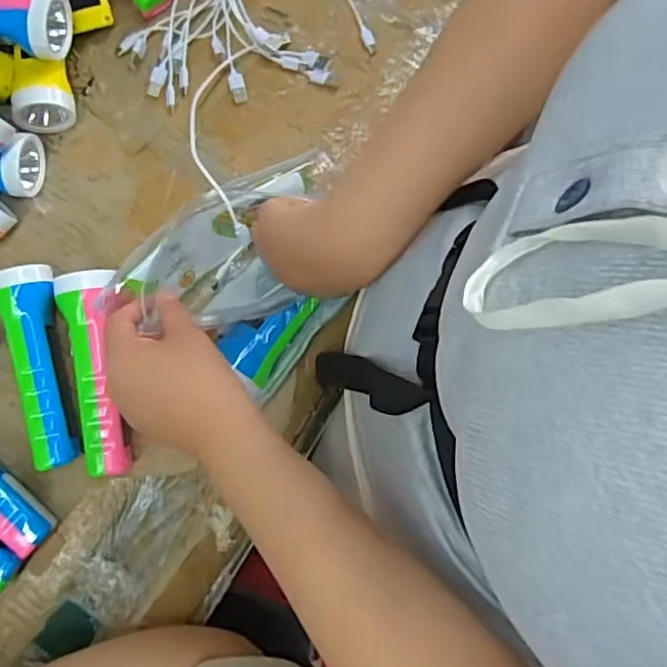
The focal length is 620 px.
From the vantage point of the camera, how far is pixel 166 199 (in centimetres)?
53.8

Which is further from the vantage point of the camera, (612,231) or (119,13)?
(119,13)

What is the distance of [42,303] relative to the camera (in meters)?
0.472

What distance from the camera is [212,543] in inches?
19.58

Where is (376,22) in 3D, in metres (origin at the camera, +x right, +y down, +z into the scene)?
(0.037, -0.295, 0.573)

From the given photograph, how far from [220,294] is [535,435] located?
0.369m

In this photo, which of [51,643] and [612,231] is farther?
[51,643]

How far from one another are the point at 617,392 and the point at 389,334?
201 mm

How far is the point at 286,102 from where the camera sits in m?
0.559

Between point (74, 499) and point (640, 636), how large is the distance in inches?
18.22

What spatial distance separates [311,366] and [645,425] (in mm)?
366

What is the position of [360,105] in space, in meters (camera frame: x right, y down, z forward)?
(0.021, -0.212, 0.565)

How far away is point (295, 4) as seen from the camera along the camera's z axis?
1.858 ft

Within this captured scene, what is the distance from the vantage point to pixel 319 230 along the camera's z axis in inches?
15.84

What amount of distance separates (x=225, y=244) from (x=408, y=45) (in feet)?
0.853

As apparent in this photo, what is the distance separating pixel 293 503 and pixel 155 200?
0.328 m

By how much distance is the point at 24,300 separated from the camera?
0.461m

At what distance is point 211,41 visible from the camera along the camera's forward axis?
548 mm

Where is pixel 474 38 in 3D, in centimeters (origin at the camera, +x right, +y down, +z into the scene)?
(7.6, -16.7, 35.0)

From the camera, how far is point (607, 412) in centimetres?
16.7
